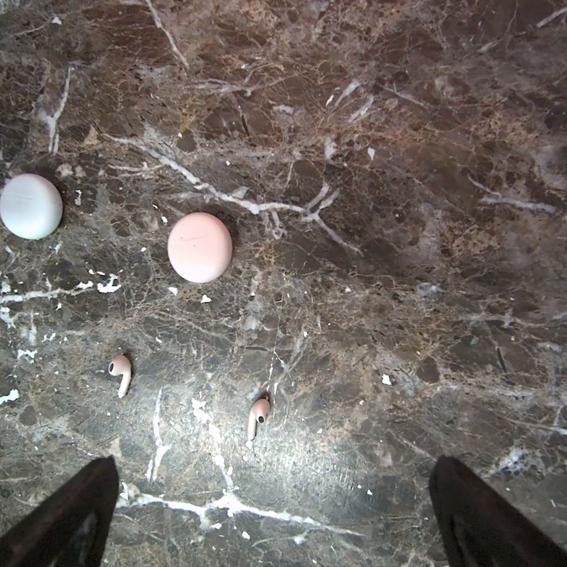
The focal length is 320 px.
Output the position of the pink round puck relative to the camera: x, y, z in millimeters, axes x right, y down, z forward. -> (-54, -37, 234)
Determine the 3D coordinates of the tiny whitish plastic earbud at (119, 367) in the camera frame, defined as x right, y down, z forward, and express them in millimeters. -> (-121, 55, 253)
